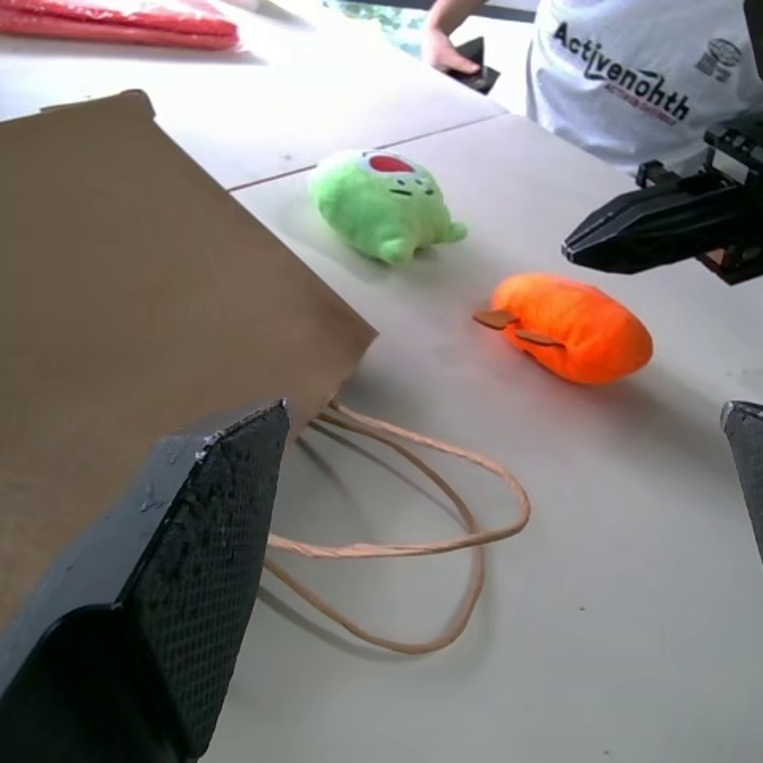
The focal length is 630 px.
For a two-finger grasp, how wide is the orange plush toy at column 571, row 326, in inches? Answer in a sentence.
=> The orange plush toy at column 571, row 326 measures 2.1 inches across.
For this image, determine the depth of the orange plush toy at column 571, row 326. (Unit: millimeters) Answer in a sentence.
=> Seen from the camera, the orange plush toy at column 571, row 326 lies at a depth of 335 millimeters.
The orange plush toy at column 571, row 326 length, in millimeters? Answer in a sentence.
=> At its longest, the orange plush toy at column 571, row 326 measures roughly 94 millimeters.
